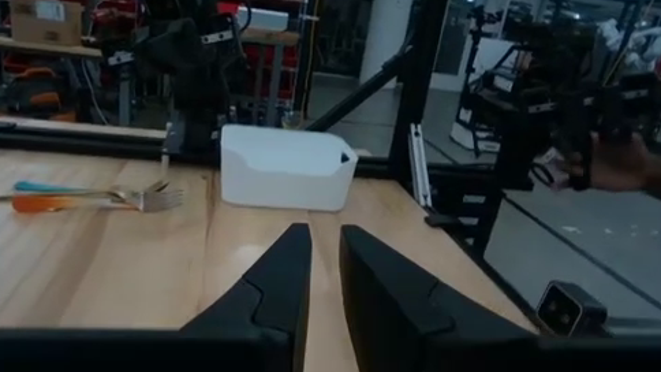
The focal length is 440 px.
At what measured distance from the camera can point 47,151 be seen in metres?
0.683

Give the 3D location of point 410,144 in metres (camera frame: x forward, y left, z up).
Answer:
(0.792, -0.138, 0.074)

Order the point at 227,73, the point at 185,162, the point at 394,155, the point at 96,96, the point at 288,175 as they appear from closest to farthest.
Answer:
the point at 288,175 < the point at 227,73 < the point at 185,162 < the point at 394,155 < the point at 96,96

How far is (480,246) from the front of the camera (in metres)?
0.911

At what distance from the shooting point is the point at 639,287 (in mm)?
2605

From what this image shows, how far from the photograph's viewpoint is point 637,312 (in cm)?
237.2

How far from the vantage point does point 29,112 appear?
2308 mm

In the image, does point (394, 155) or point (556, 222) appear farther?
point (556, 222)

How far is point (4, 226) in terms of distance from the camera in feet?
1.509

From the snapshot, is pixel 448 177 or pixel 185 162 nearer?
pixel 185 162

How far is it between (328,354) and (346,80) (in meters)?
4.861

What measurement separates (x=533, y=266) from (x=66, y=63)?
3.327 metres

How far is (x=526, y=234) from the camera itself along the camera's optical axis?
3063 mm

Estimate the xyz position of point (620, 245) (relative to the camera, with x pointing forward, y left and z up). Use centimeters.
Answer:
(313.2, -193.2, -39.5)

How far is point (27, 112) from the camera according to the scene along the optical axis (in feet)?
7.555

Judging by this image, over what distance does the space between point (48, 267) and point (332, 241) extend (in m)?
0.318

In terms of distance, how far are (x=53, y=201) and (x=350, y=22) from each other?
4.837 meters

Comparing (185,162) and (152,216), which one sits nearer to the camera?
(152,216)

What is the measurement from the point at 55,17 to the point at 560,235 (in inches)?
131.49

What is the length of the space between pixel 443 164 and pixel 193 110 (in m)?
0.475

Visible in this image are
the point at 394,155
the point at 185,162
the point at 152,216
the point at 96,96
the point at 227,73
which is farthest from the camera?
the point at 96,96

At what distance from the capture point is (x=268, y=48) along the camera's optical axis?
122.94 inches

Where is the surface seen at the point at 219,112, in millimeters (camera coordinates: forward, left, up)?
(719, 186, 122)
